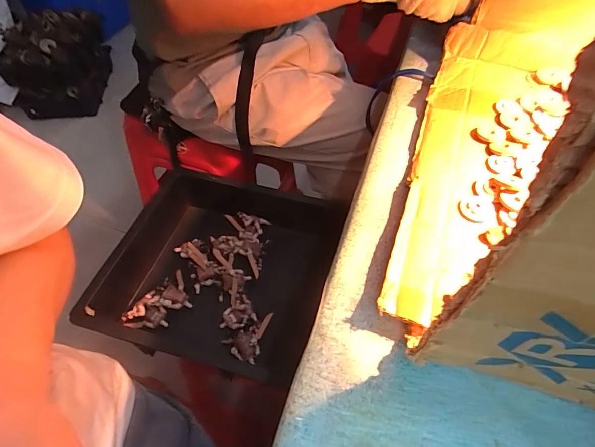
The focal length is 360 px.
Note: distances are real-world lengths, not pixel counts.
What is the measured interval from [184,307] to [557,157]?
0.576 metres

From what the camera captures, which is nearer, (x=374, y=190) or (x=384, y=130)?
(x=374, y=190)

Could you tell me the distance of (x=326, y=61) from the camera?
67.4 cm

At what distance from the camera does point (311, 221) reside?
646mm

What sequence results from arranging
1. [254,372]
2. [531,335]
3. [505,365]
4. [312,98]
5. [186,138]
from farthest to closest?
1. [186,138]
2. [312,98]
3. [254,372]
4. [505,365]
5. [531,335]

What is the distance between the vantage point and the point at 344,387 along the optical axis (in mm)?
242

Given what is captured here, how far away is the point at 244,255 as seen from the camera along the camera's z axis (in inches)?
25.29

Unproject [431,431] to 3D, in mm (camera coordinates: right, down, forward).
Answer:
(83, 130, 227)

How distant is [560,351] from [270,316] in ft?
1.376

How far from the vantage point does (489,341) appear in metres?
0.199

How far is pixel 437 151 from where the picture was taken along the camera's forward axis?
0.363m

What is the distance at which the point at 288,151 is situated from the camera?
0.675 m

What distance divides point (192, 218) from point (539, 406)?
0.643m

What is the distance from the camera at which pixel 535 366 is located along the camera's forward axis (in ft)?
0.685

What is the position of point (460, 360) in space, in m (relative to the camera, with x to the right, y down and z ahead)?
(0.101, 0.085, 0.225)

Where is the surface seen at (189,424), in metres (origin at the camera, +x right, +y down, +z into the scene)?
(-0.132, 0.245, 0.445)

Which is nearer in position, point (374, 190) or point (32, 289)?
point (32, 289)

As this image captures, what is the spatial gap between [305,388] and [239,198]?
466mm

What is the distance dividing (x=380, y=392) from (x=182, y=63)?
59.6 centimetres

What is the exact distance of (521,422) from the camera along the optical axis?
22.9 cm

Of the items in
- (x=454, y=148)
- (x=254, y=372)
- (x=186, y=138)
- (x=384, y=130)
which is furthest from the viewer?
(x=186, y=138)

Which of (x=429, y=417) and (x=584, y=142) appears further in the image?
(x=429, y=417)

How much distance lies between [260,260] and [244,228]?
0.083 m
